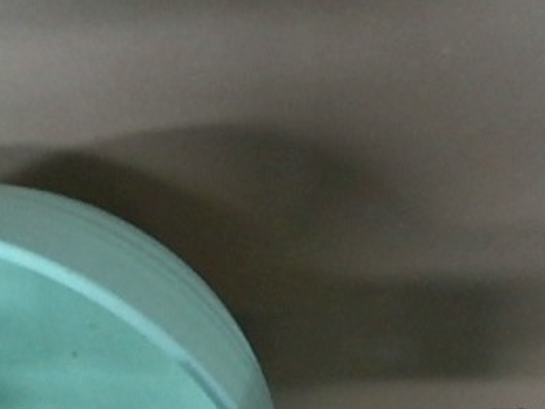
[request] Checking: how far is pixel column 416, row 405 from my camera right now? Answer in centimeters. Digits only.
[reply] 20.9
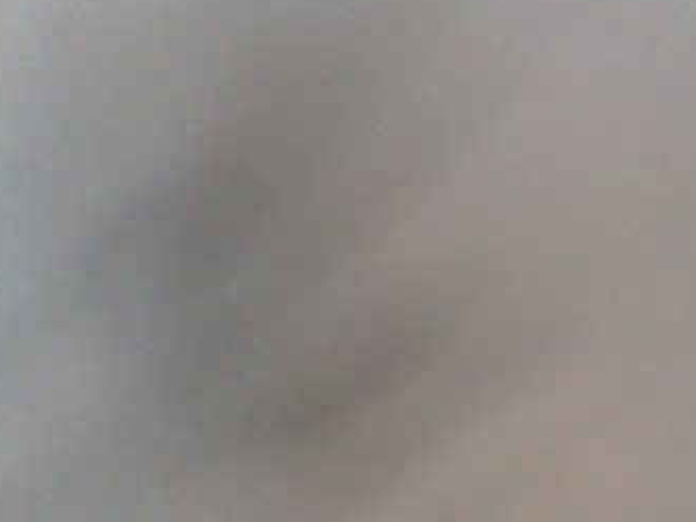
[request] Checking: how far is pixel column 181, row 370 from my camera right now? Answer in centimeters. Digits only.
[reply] 36.9
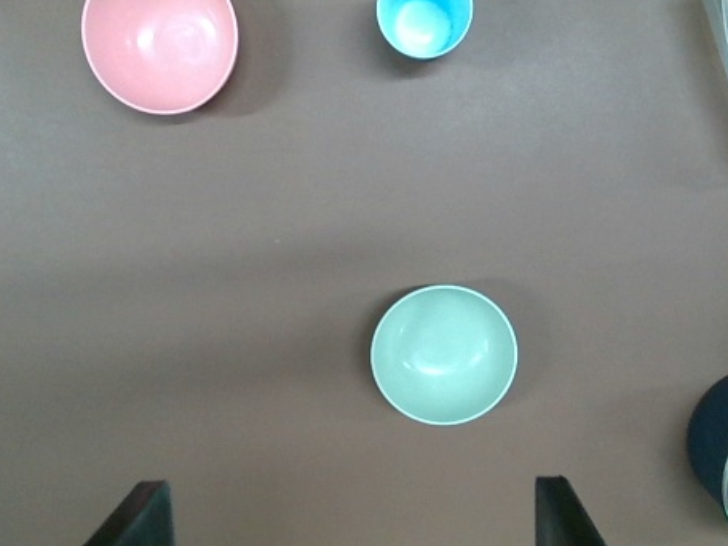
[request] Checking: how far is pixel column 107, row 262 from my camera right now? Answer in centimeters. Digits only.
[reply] 63.0
